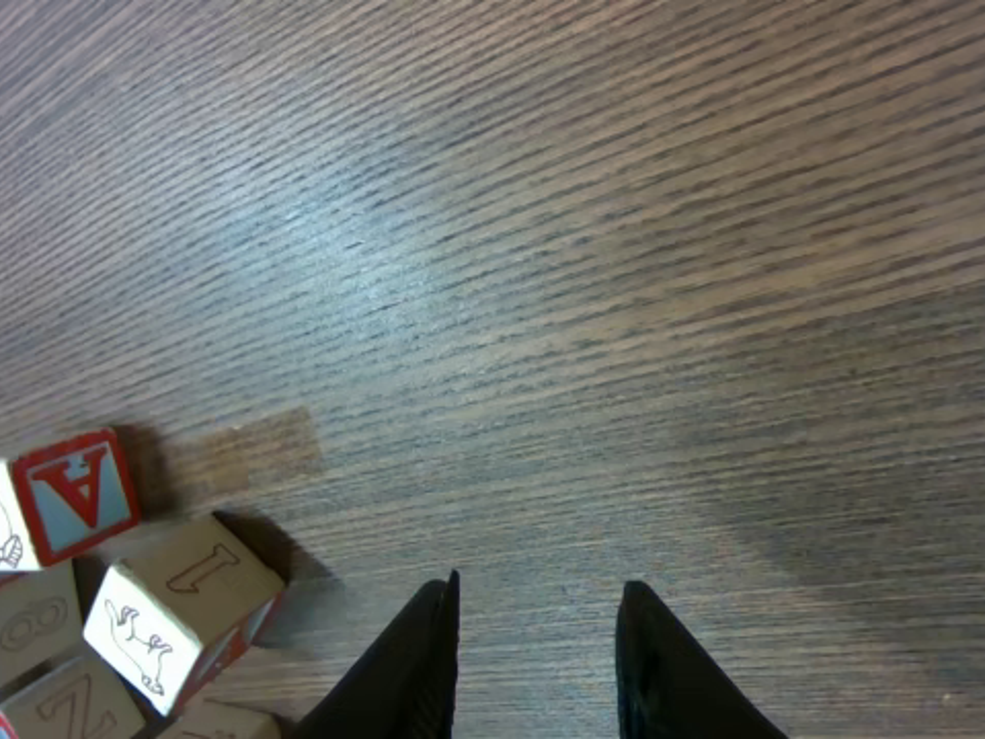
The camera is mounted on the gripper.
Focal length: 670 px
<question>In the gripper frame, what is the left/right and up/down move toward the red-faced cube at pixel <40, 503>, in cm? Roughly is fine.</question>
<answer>left: 12 centimetres, down: 3 centimetres</answer>
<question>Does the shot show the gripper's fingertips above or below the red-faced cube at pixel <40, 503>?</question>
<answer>below</answer>
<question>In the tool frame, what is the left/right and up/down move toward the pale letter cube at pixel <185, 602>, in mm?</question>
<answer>left: 82 millimetres, down: 42 millimetres</answer>
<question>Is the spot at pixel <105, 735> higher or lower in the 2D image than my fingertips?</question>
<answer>lower</answer>
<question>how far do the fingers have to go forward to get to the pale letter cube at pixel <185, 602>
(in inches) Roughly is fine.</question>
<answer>2 inches</answer>
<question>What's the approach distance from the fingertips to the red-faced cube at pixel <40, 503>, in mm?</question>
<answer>62 millimetres</answer>
